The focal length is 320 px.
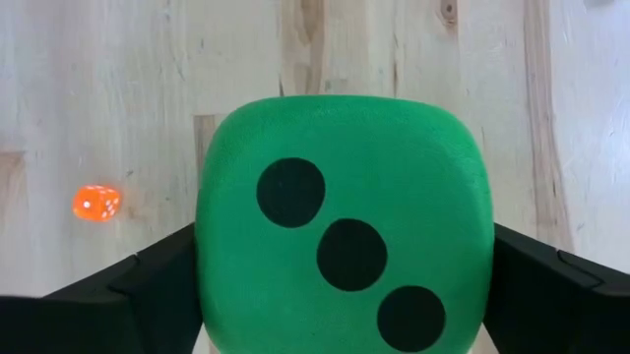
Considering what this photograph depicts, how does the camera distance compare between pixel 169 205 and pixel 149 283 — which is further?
pixel 169 205

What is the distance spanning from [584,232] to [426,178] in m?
0.13

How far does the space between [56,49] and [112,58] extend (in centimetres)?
2.9

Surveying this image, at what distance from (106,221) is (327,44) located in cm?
14.0

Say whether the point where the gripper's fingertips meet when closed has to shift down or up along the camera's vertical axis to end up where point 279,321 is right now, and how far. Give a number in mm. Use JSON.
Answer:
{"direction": "down", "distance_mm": 18}

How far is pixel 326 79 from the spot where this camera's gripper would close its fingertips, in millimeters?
80

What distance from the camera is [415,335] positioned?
0.08 meters

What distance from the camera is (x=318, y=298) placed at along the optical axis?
79 millimetres

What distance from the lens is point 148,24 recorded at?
0.16m

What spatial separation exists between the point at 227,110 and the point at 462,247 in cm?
12.1

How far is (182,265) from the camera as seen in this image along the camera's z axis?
7.7cm

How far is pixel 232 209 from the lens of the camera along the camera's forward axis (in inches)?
3.07

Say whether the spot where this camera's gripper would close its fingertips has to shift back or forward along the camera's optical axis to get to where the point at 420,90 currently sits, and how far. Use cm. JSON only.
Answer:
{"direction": "forward", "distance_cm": 4.5}

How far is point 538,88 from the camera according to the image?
0.15 meters

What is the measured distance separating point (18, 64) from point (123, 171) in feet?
0.24

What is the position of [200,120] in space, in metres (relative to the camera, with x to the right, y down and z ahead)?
(-0.056, -0.027, 0.157)

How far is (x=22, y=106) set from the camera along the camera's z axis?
15.9cm

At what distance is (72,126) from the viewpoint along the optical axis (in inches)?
6.24

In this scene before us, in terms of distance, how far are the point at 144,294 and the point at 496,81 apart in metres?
0.17

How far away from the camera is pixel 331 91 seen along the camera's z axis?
0.510ft

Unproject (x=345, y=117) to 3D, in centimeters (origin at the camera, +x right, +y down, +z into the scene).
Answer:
(0.7, -1.4, 7.6)

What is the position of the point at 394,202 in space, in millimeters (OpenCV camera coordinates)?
(19, 6, 77)

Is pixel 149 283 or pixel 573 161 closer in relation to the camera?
pixel 149 283

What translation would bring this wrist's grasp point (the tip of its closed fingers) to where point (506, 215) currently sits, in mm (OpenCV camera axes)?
(83, 1, 46)

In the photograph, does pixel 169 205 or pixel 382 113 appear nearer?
pixel 382 113
